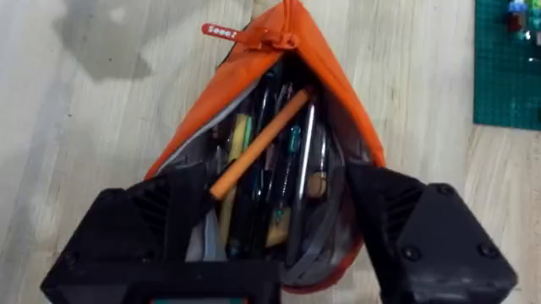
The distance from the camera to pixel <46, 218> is 10.0 inches.
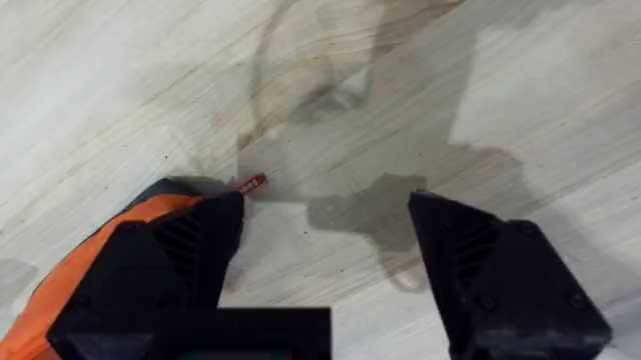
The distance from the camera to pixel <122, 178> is 11.1 inches.
